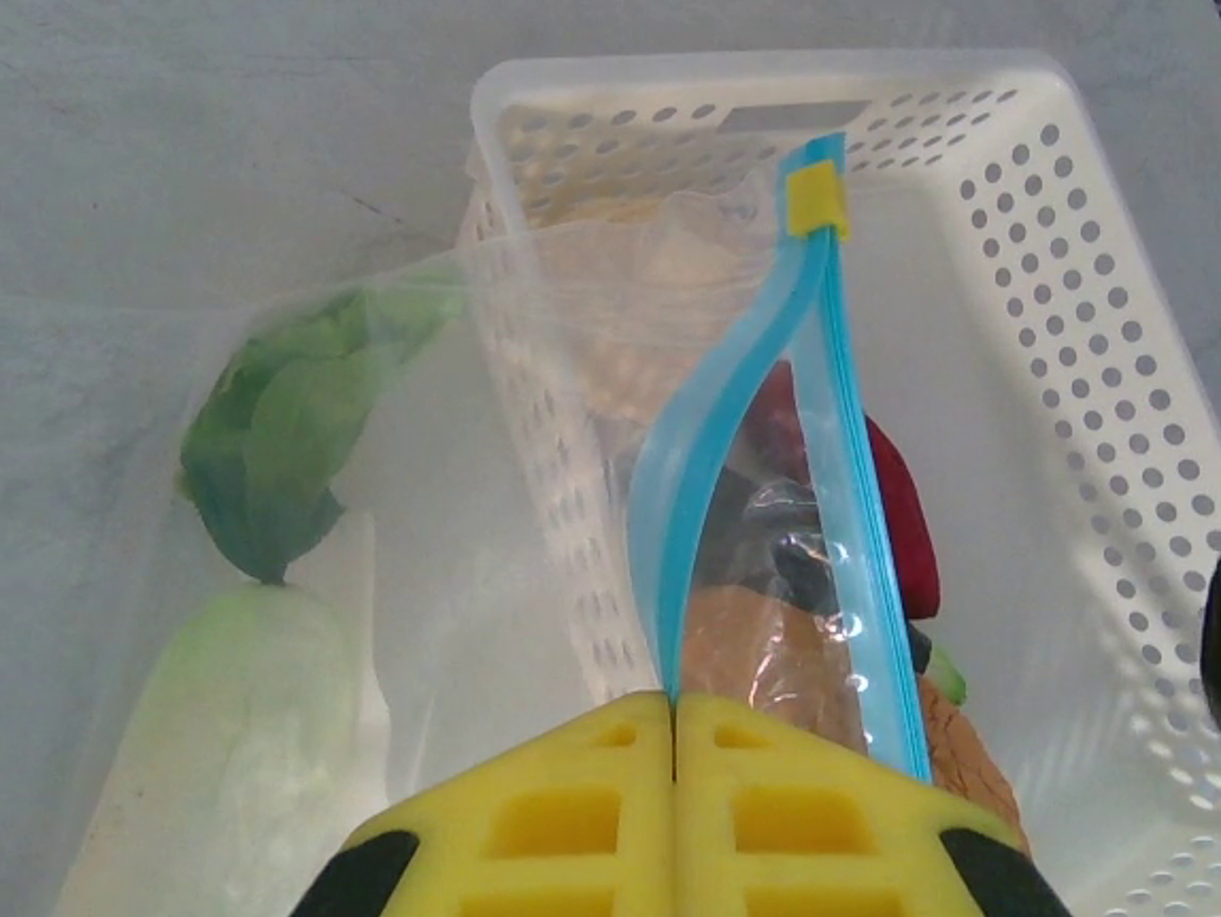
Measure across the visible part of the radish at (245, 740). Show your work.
True span: about 7.1 cm
Opposite edges: (141, 698), (383, 796)
Span in pixels = sqrt((383 - 141)^2 + (796 - 698)^2) = 261 px
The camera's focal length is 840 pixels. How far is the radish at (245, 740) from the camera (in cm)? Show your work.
Depth = focal length * true span / span in pixels = 840 * 7.1 / 261 = 22.9 cm
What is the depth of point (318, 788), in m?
0.236
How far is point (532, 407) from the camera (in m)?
0.254
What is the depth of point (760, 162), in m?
0.314
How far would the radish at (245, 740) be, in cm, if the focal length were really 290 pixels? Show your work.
Depth = focal length * true span / span in pixels = 290 * 7.1 / 261 = 7.9 cm
